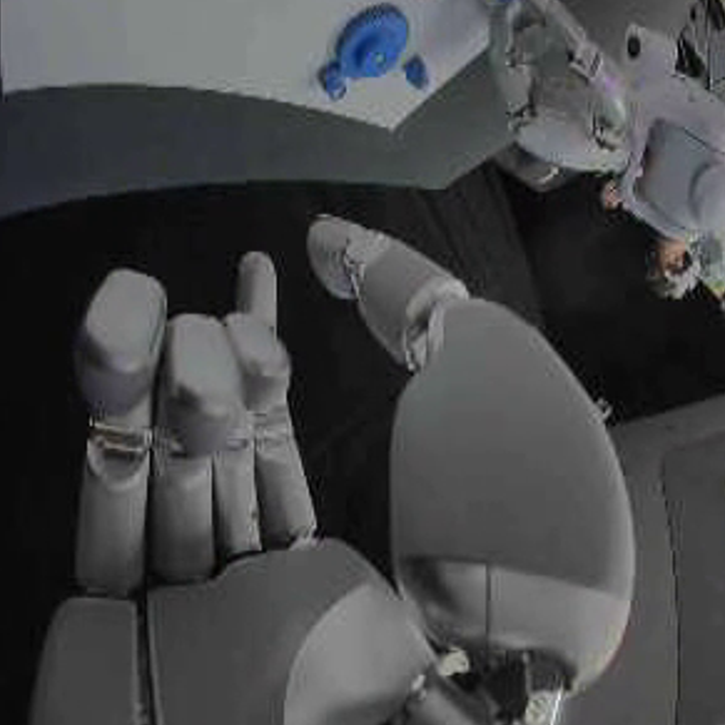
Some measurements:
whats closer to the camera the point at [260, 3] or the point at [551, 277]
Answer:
The point at [260, 3].
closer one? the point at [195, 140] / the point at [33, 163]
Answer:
The point at [33, 163].
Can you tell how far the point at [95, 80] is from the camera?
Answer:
12.8 cm.
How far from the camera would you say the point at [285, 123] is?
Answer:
28.5 cm.
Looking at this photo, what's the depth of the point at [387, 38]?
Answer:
20.5 cm.
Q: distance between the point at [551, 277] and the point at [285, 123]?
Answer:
280.4 cm.
